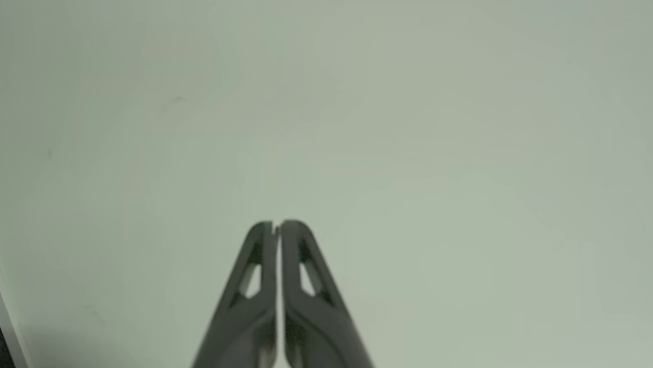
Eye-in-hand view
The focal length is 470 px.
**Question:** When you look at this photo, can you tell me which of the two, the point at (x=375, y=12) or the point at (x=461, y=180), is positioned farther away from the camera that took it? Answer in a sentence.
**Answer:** Of the point at (x=375, y=12) and the point at (x=461, y=180), the more distant from the viewpoint is the point at (x=461, y=180).

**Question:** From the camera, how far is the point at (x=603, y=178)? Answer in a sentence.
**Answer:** In camera coordinates, the point at (x=603, y=178) has a depth of 68.9 centimetres.

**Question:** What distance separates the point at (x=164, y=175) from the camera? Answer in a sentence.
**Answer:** Seen from the camera, the point at (x=164, y=175) lies at a depth of 62.6 centimetres.

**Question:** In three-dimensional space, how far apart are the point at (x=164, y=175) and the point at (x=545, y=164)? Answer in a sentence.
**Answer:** The vector from the point at (x=164, y=175) to the point at (x=545, y=164) has a length of 52.1 centimetres.

